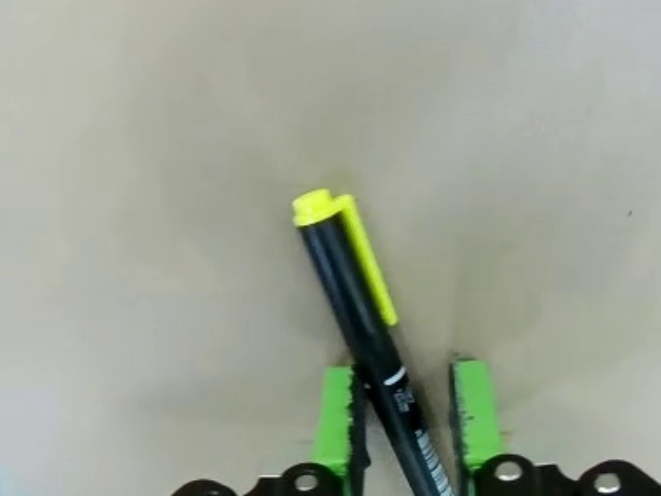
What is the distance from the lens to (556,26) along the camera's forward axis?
12.6cm

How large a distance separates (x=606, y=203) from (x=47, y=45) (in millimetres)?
141

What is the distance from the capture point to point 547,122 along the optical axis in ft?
0.434

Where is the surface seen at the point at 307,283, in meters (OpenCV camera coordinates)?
(-0.005, 0.009, 0.151)

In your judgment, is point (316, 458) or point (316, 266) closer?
point (316, 458)

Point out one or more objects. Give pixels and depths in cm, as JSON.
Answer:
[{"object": "black pen", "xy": [359, 311], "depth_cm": 14.3}]

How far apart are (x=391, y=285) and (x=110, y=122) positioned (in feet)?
0.258

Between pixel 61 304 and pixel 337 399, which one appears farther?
pixel 61 304

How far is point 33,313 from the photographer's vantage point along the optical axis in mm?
165

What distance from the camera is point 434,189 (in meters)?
0.140

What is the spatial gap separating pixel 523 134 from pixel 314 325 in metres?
0.068

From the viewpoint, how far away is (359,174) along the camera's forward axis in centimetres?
14.1

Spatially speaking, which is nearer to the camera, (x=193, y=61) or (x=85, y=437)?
(x=193, y=61)

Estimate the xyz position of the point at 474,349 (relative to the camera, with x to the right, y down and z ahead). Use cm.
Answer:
(3.5, 2.5, 15.1)

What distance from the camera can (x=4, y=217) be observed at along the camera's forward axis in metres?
0.157

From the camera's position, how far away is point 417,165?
0.139 meters

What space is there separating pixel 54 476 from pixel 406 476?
11.4 cm

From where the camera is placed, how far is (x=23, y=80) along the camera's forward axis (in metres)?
0.144
